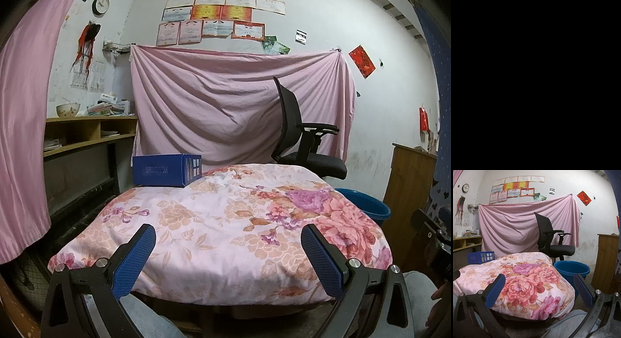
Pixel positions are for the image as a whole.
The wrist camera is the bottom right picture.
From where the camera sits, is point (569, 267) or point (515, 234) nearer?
point (569, 267)

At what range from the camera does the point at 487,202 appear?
1139mm

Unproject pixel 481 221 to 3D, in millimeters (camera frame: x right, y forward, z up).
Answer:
(-1036, 1130, 603)

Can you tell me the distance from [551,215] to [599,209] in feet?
4.57

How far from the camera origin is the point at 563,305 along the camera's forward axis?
0.21 m

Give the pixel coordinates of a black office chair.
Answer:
(552, 239)

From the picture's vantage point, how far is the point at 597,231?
142.3 centimetres

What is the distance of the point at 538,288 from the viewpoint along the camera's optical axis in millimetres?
223

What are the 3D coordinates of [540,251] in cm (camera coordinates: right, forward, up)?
(4.2, 98.9, 3.1)

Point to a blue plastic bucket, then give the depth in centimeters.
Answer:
[572, 270], 61.3 centimeters

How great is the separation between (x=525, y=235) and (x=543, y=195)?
86.4 cm

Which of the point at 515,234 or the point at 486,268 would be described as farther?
the point at 515,234

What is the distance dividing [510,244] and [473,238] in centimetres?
70.9

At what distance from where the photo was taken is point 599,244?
71.0 centimetres

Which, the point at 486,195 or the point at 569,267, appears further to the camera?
the point at 486,195

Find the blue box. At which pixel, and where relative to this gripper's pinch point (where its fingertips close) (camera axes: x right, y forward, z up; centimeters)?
[480,257], offset (-35.2, 27.4, 0.9)

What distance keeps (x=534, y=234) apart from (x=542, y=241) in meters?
0.35

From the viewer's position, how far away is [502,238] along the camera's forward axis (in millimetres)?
1270

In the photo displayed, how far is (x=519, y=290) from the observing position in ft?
0.71

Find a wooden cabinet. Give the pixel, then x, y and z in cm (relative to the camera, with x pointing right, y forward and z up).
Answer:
[605,258], at (73.9, 61.2, -4.9)

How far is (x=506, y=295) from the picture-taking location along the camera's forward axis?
7.92 inches
